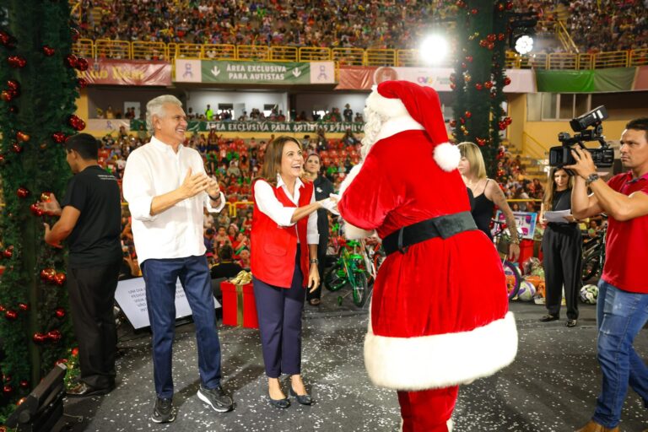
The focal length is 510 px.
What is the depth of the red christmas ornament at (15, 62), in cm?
319.5
